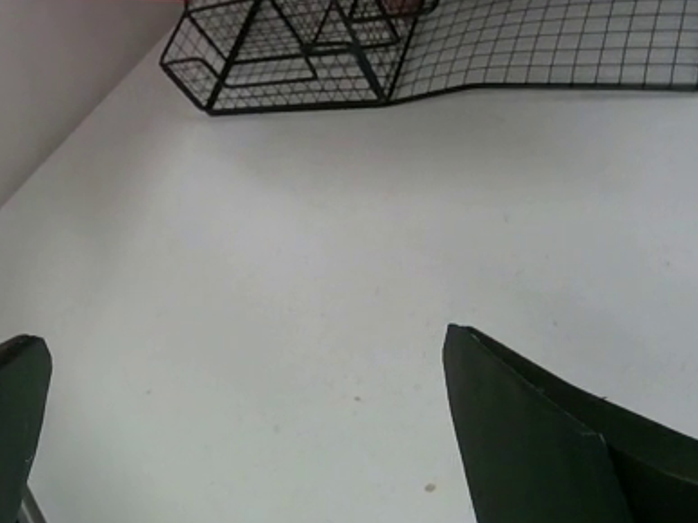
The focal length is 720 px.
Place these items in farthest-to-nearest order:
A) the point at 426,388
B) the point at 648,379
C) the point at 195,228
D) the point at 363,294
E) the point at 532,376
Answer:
the point at 195,228 → the point at 363,294 → the point at 426,388 → the point at 648,379 → the point at 532,376

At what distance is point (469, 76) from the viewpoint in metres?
0.53

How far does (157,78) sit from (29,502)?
16.35 inches

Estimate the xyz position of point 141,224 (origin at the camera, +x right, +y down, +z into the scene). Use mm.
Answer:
(-179, -32, 599)

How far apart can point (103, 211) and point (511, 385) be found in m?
0.58

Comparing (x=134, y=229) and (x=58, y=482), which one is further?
(x=134, y=229)

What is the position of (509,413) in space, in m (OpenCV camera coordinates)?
(0.024, 0.023, 0.113)

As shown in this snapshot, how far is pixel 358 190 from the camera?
520 mm

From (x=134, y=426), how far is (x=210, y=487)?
3.34 inches

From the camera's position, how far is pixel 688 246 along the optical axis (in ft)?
1.33

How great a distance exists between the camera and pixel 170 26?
0.74 meters

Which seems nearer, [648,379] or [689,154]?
[648,379]

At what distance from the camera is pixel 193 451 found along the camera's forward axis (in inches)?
18.30

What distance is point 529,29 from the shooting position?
52.6 centimetres

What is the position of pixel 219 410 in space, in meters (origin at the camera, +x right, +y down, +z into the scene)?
(-0.088, 0.100, 0.473)

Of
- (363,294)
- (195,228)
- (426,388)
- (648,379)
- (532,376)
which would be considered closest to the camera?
(532,376)

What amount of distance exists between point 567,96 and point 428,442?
246mm

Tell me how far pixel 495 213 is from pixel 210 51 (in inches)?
14.21

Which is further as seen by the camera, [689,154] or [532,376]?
[689,154]

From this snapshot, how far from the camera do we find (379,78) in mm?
565

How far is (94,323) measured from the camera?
1.845 ft

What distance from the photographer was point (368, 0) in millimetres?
604

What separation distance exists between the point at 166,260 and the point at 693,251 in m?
0.37
